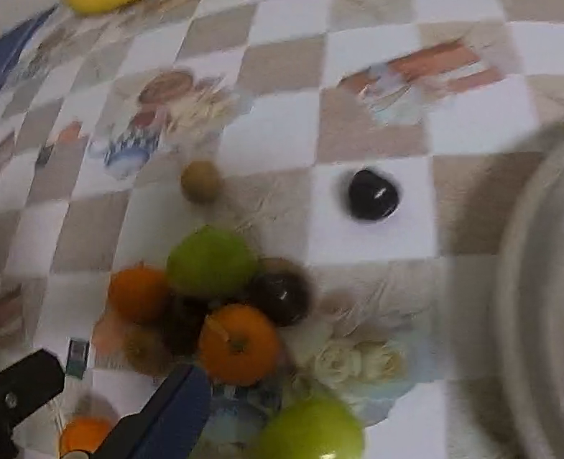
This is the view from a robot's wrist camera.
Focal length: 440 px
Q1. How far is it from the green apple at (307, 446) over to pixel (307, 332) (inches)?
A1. Approximately 2.6 inches

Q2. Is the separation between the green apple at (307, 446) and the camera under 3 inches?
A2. No

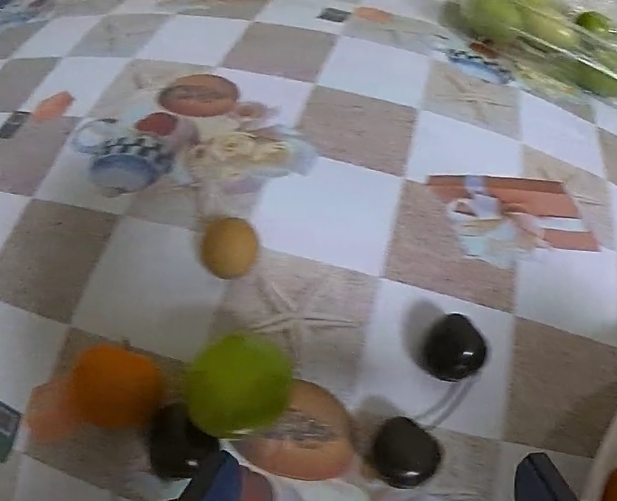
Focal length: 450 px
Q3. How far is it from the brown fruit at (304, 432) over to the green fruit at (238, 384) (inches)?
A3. Approximately 2.0 inches

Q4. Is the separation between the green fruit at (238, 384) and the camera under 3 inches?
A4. No

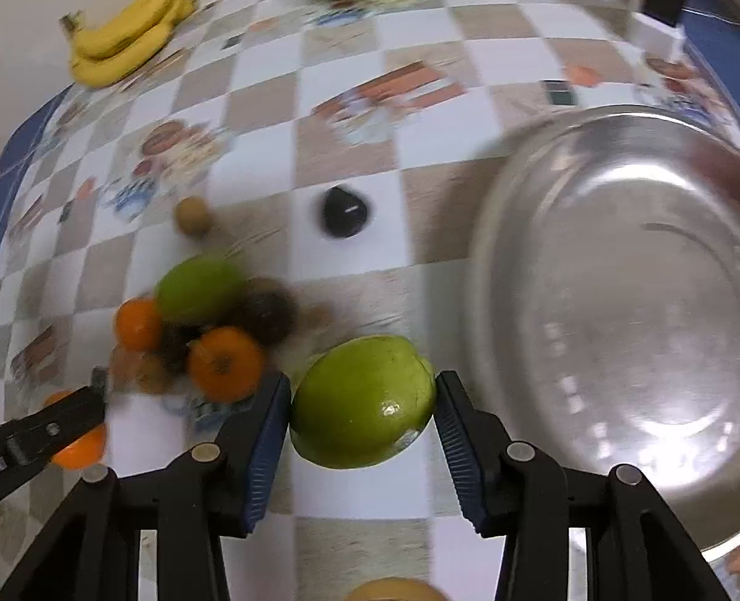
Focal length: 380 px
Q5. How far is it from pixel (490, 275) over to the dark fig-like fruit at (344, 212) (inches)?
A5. Approximately 3.2 inches

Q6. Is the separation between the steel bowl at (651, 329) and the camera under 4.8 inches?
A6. No

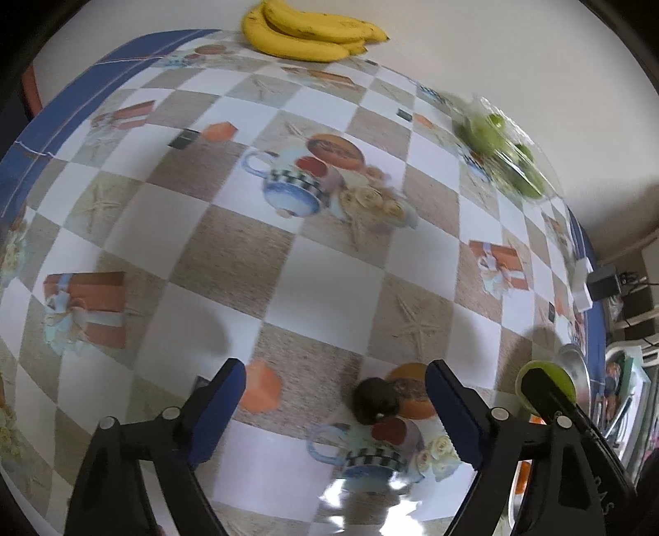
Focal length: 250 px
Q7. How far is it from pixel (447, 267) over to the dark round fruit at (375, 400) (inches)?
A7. Approximately 5.0 inches

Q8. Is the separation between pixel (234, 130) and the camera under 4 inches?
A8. No

